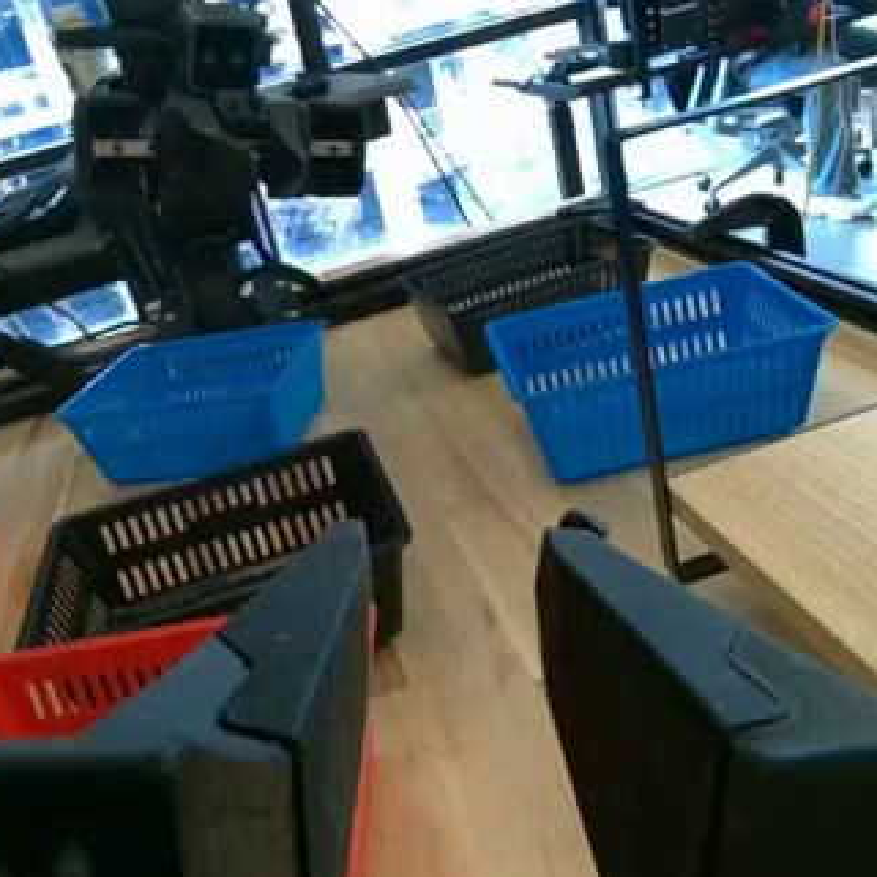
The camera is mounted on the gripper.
Operator: The blue basket @ (749, 402): which way does the black basket @ (154, 561) have to move to get there, right or left?
Robot: Right
Operator: Toward the black basket @ (154, 561), does the blue basket @ (749, 402) need to move up or down in the image?
Robot: Down
